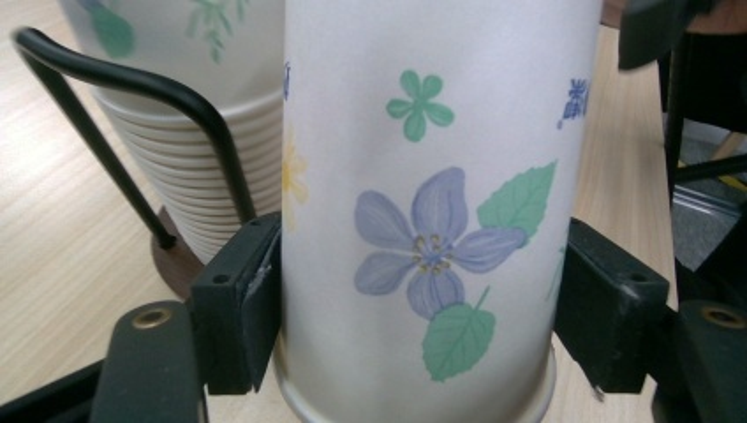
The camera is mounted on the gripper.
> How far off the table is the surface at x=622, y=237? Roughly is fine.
Approx. 0 centimeters.
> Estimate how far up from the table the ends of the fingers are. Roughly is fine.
Approx. 9 centimeters.
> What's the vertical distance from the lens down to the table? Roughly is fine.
Approx. 19 centimeters.
